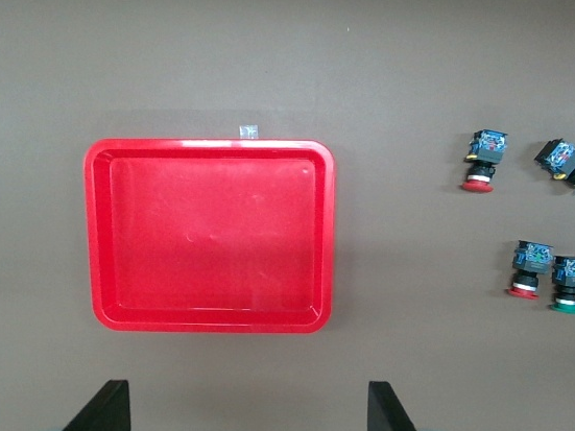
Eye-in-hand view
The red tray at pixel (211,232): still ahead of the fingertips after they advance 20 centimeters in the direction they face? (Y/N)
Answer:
Y
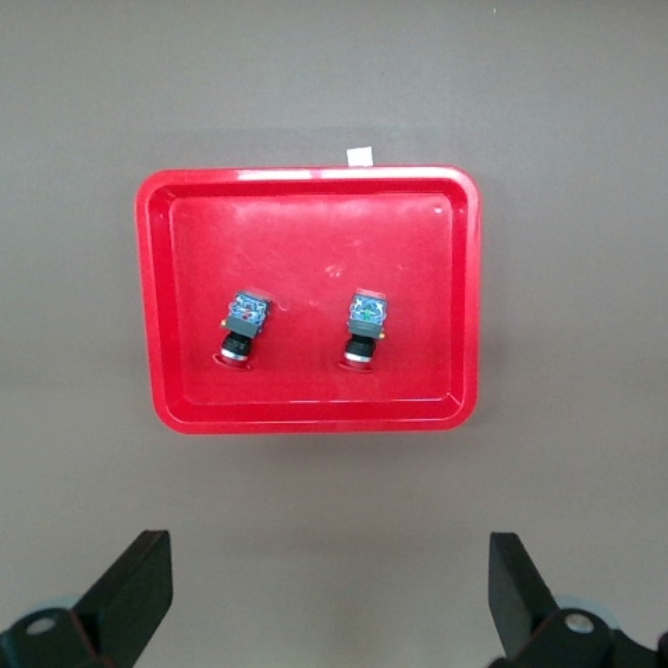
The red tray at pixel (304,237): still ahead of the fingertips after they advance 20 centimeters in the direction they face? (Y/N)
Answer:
Y
